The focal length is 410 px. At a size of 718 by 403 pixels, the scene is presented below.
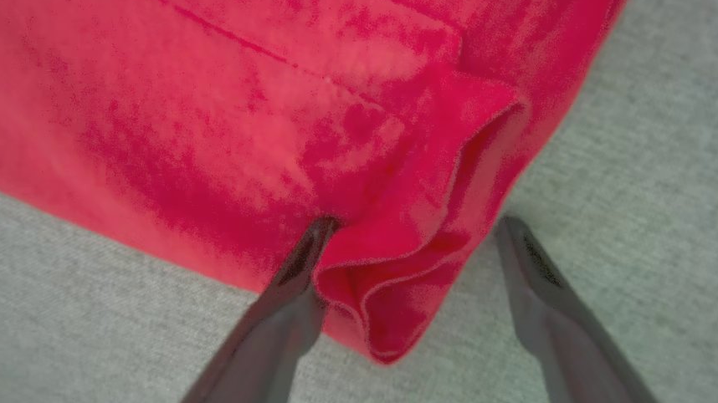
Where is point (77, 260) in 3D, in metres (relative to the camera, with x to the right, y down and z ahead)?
(-0.075, 0.016, 0.118)

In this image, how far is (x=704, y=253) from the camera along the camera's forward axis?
0.272 ft

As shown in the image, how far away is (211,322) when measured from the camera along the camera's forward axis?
116 mm

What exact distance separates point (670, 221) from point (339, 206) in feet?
0.242

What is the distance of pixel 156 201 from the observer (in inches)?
3.99

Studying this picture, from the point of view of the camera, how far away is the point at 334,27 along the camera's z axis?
0.081 metres

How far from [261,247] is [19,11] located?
7.0cm

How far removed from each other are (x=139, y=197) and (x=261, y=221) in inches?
1.15

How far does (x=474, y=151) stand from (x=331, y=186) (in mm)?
32

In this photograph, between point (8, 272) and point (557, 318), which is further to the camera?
point (8, 272)

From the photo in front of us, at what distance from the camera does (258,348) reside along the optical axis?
7.3 centimetres

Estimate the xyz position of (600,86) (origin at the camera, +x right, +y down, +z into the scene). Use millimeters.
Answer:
(48, -23, 76)

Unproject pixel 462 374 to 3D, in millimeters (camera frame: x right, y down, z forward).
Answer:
(27, 46, 107)

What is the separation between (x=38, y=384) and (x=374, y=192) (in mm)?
137

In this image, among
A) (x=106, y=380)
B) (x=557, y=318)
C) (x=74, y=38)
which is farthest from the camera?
(x=106, y=380)

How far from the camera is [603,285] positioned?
0.090m

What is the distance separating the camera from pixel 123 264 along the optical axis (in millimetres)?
115

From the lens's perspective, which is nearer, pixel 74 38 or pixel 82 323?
pixel 74 38

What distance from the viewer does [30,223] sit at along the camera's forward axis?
11.7 cm

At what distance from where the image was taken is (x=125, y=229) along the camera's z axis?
0.107 m

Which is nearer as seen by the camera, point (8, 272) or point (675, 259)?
point (675, 259)

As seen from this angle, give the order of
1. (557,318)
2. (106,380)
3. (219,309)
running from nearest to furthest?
(557,318) → (219,309) → (106,380)

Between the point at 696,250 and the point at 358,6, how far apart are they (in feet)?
0.296
